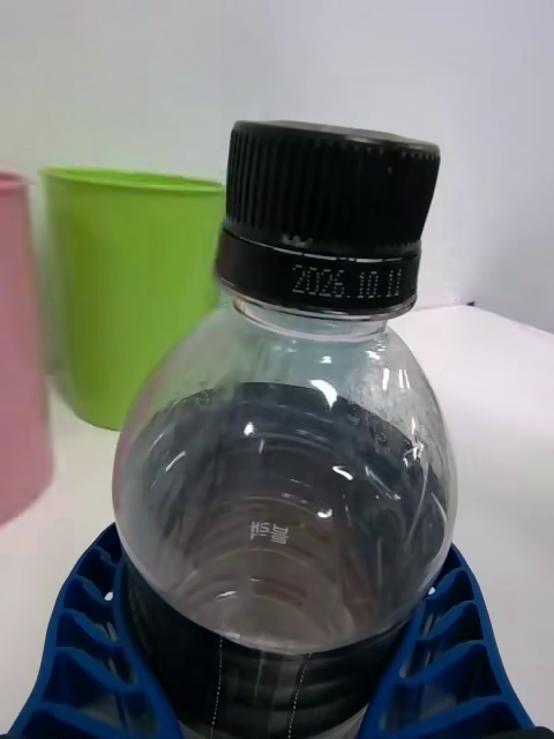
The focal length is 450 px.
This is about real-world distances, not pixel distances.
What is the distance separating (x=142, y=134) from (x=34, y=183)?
0.12m

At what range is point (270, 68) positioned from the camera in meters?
0.51

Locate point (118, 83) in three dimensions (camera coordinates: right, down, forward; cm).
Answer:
(-15.4, -28.2, 44.0)

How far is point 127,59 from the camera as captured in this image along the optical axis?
0.44 m

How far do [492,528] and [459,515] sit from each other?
0.083 ft

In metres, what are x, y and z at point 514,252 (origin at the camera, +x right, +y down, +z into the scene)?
(0.509, -0.255, 0.959)

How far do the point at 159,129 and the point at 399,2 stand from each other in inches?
13.89

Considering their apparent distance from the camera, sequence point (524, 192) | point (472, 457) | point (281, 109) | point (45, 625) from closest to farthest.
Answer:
point (45, 625), point (472, 457), point (281, 109), point (524, 192)

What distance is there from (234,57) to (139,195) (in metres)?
0.26

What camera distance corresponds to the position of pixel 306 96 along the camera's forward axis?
0.55 meters

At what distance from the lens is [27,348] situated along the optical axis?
0.29 metres

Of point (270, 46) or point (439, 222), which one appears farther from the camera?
point (439, 222)

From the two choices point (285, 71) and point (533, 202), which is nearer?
point (285, 71)

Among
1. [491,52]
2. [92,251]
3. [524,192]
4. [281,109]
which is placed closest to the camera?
[92,251]

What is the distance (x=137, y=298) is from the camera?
374mm

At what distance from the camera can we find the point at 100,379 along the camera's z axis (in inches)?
16.10

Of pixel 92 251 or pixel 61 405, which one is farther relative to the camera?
pixel 61 405

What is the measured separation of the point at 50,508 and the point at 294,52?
21.18 inches

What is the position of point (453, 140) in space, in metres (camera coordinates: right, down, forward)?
(0.282, -0.367, 0.713)

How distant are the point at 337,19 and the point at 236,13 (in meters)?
0.13

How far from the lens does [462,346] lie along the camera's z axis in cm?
73.6

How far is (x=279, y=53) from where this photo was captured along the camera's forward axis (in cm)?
50.9

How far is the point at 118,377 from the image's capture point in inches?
15.92
